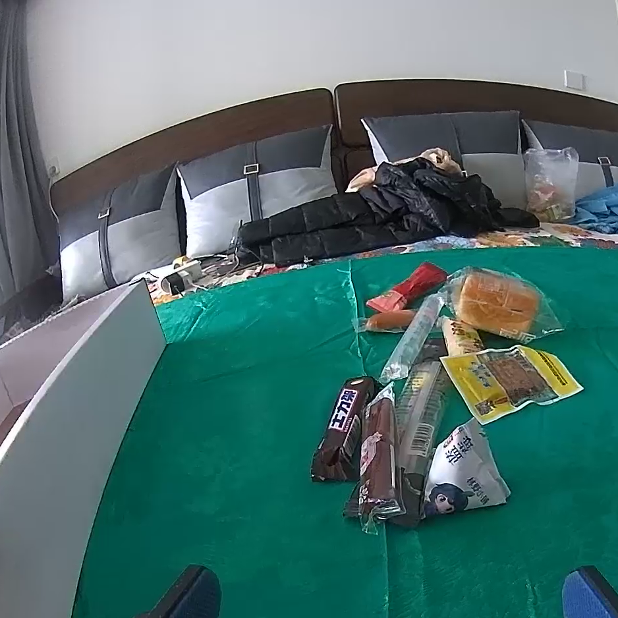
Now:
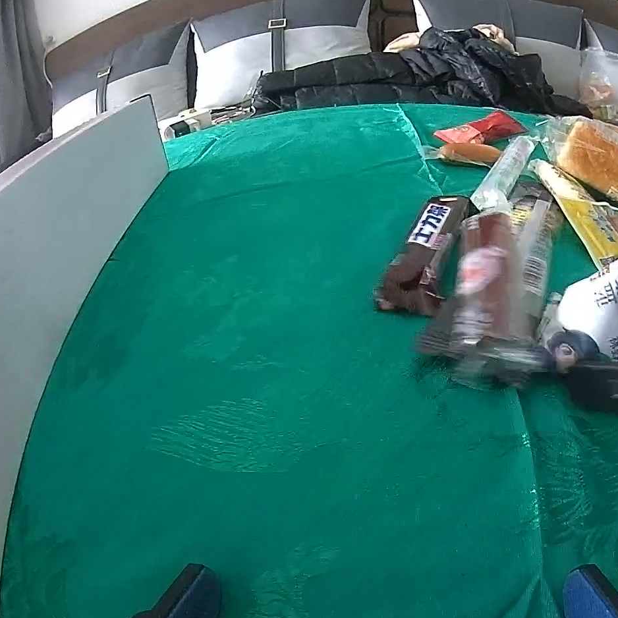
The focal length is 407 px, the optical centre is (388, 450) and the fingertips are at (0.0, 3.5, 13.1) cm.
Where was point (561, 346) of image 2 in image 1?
[437, 497]
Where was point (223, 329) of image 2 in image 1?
[211, 492]
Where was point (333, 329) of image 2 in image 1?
[282, 494]
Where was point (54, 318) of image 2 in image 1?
[95, 474]
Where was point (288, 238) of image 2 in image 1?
[255, 421]
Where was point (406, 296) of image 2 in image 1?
[330, 469]
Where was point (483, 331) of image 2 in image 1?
[364, 500]
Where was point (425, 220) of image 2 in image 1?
[339, 406]
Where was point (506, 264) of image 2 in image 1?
[381, 447]
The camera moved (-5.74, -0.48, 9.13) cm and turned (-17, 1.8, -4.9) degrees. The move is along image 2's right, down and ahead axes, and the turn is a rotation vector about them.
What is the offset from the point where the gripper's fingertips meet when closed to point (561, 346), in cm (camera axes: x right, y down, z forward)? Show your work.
In image 1: (437, 497)
Lens distortion: too large to triangulate
Depth by eye: about 13.7 cm
Right of the camera: about 6.4 cm
Down from the camera: about -3.8 cm
From the fingertips = (right, down, depth) - fingertips = (6.4, -3.8, 13.7) - (0.0, 3.5, 13.1) = (6.4, -7.3, 0.6) cm
Between the fingers? no
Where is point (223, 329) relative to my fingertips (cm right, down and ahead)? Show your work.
In image 1: (211, 492)
Lens distortion: too large to triangulate
Depth by eye: about 16.8 cm
Right of the camera: about -7.5 cm
Down from the camera: about -5.5 cm
From the fingertips = (right, down, depth) - fingertips = (-7.5, -5.5, 16.8) - (0.0, 3.5, 13.1) = (-7.5, -9.0, 3.7) cm
Between the fingers? no
